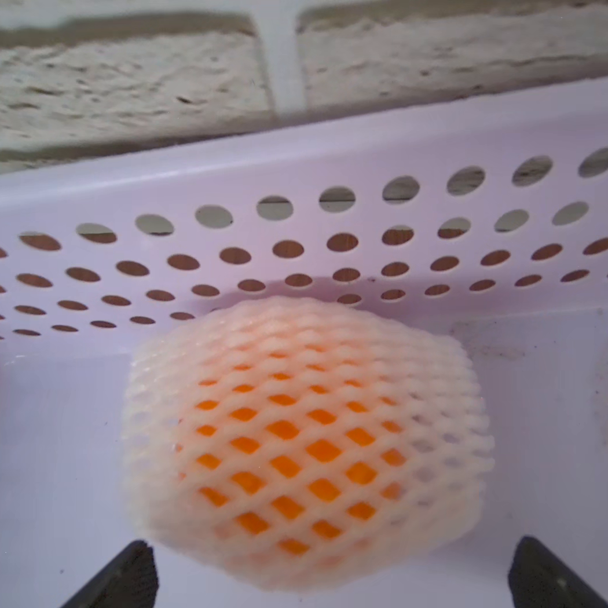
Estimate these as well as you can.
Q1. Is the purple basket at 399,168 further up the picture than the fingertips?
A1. Yes

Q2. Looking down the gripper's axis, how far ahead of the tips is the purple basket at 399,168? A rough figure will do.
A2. About 4 centimeters

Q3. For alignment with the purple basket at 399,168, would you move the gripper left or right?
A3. Right

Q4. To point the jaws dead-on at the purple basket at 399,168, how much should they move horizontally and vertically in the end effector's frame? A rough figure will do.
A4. Right by 2 centimeters / up by 8 centimeters

